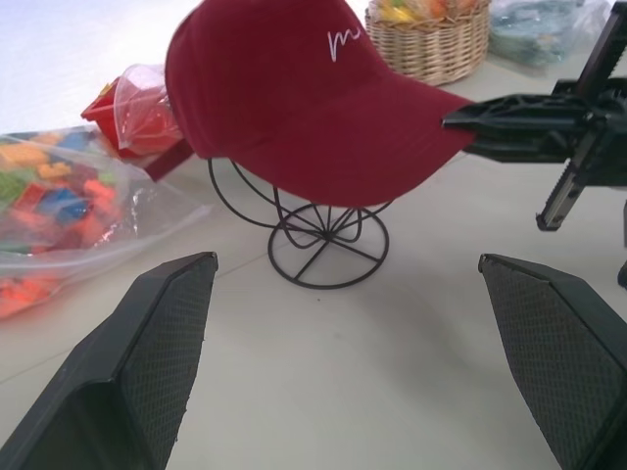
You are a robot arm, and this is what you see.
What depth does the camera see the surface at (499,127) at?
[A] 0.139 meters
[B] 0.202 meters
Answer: [B]
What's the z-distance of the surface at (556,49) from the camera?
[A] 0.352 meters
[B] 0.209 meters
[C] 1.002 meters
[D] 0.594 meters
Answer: [D]
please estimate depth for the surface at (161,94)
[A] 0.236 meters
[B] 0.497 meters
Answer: [B]
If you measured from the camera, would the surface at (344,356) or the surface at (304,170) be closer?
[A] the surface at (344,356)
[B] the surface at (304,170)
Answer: [B]
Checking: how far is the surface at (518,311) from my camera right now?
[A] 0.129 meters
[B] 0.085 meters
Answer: [B]
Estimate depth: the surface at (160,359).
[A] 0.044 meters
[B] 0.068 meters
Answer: [B]
